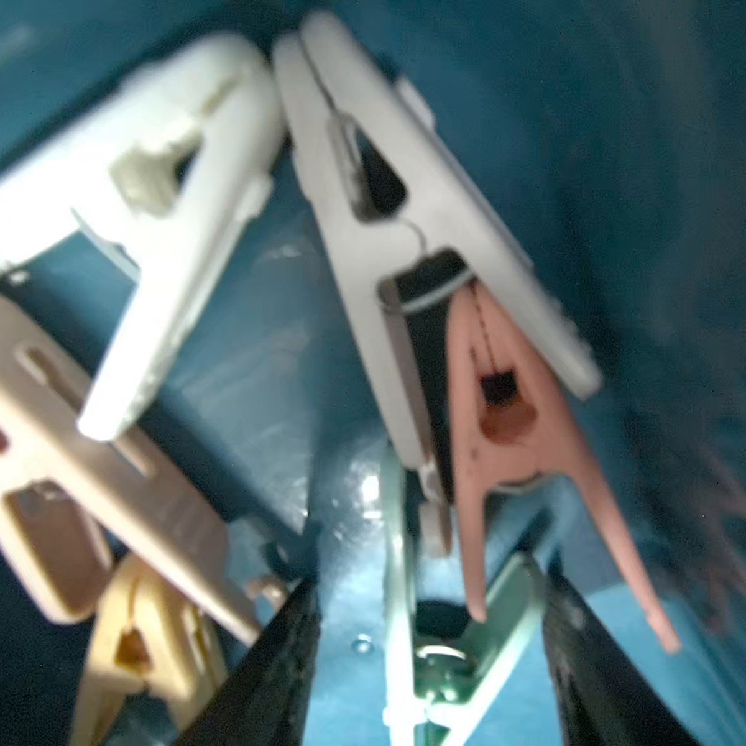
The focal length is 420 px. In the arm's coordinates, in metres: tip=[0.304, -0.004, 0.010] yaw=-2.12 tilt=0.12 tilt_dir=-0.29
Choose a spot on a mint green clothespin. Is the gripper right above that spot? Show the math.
Mint green clothespin: pixel (457, 659)
Going straight down, the gripper lands at: (422, 603)
Gap right in the picture ≈ 0.008 m
Gap up in the picture ≈ -0.008 m
Picture right, in the arm's axes = (cos(yaw), sin(yaw)) = (cos(-2.12), sin(-2.12)) = (-0.522, -0.853)
Picture up, in the arm's axes = (-sin(yaw), cos(yaw)) = (0.853, -0.522)
Move = gap right × picture right + gap up × picture up = 0.008 × (-0.522, -0.853) + (-0.008) × (0.853, -0.522) = (-0.011, -0.003) m
Goal = tip + move = (0.304, -0.004) + (-0.011, -0.003) = (0.293, -0.007) m
Length of the move = √((-0.011)² + (-0.003)²) = 0.011 m
Lined up (within 0.02 m)? 0.011 < 0.02, so yes
